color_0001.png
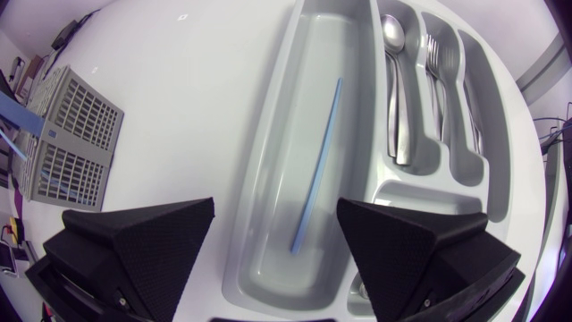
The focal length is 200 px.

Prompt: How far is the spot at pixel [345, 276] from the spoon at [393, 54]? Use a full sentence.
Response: The spot at pixel [345, 276] and the spoon at [393, 54] are 24.5 cm apart.

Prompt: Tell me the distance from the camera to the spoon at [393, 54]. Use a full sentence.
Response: In this image, the depth of the spoon at [393, 54] is roughly 20.2 cm.

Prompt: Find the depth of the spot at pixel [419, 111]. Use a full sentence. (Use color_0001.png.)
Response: The image puts the spot at pixel [419, 111] at a depth of 16.7 cm.

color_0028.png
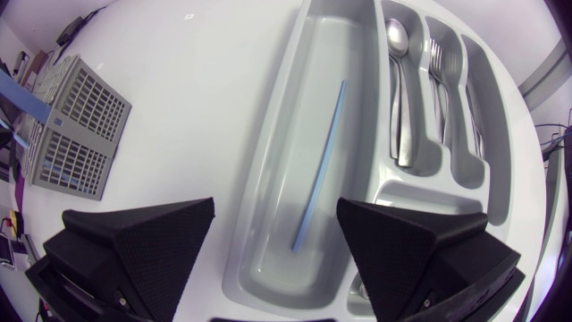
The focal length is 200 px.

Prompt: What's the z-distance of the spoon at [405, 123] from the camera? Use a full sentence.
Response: Along the camera's viewing axis, the spoon at [405, 123] is 17.9 cm out.

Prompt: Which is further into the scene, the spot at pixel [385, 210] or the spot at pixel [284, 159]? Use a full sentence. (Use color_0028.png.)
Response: As for the spot at pixel [385, 210] and the spot at pixel [284, 159], the farther away is the spot at pixel [284, 159].

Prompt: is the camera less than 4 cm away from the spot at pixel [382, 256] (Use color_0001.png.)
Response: No

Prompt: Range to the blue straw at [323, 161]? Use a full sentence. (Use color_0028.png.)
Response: The range from the camera to the blue straw at [323, 161] is 18.0 cm.

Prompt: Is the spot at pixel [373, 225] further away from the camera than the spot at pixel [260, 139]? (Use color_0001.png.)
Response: No

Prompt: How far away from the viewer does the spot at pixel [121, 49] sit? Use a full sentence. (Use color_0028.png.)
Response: Relative to the camera, the spot at pixel [121, 49] sits at a depth of 28.7 cm.

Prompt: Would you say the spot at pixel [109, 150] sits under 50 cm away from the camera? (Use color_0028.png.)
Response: Yes

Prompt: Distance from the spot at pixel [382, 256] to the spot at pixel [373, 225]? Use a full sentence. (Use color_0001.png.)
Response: A straight line from the spot at pixel [373, 225] to the spot at pixel [382, 256] would be 1.3 cm long.

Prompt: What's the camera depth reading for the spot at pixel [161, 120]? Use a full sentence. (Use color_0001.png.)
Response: Along the camera's viewing axis, the spot at pixel [161, 120] is 21.1 cm out.

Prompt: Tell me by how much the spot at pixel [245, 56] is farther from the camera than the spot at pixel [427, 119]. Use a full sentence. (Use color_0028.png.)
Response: How much farther the spot at pixel [245, 56] is than the spot at pixel [427, 119] from the camera: 7.1 cm.

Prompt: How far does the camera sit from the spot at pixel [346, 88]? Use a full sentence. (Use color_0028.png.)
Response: Along the camera's viewing axis, the spot at pixel [346, 88] is 20.3 cm out.

